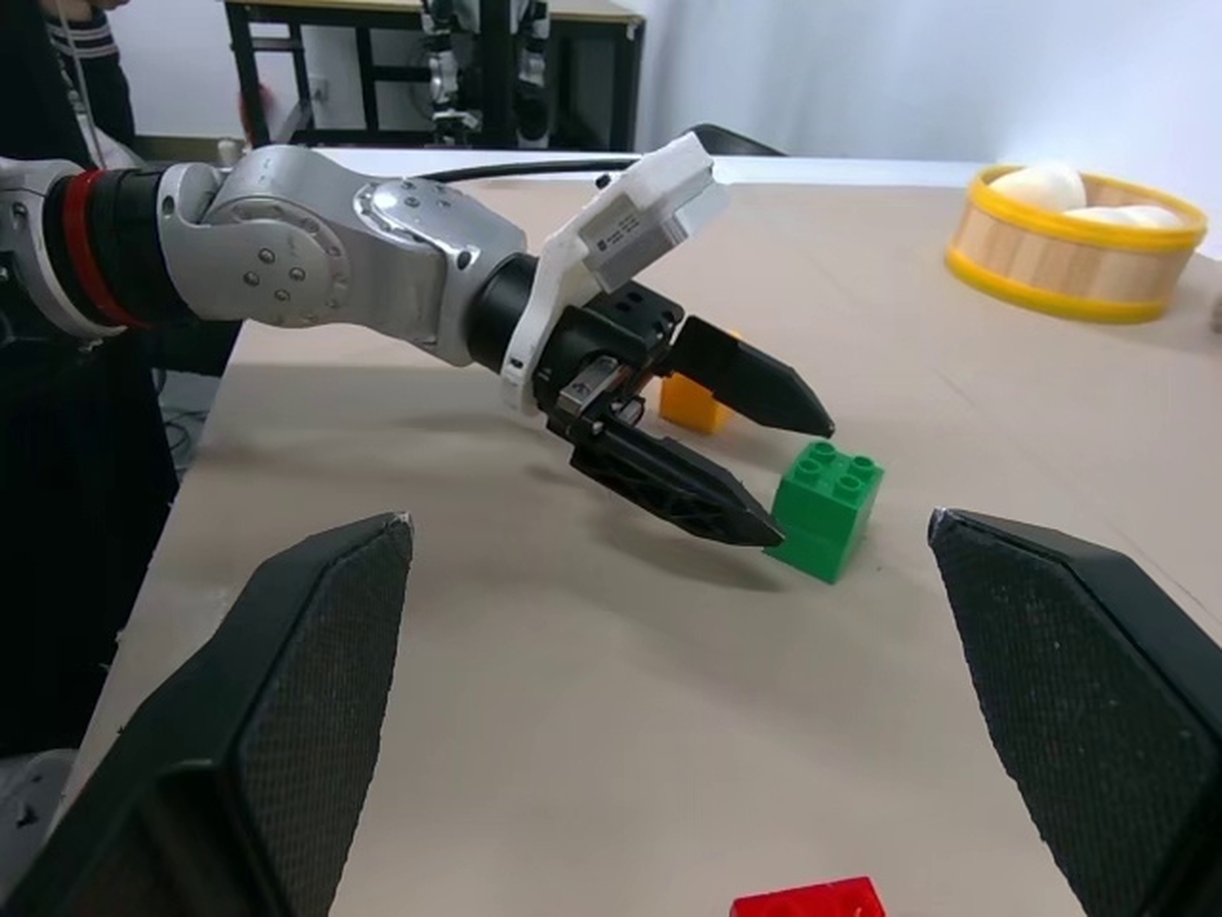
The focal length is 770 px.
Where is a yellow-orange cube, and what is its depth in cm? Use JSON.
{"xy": [694, 404], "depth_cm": 36.1}
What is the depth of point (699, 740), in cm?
22.3
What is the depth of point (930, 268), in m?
0.591
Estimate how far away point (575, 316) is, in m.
0.270
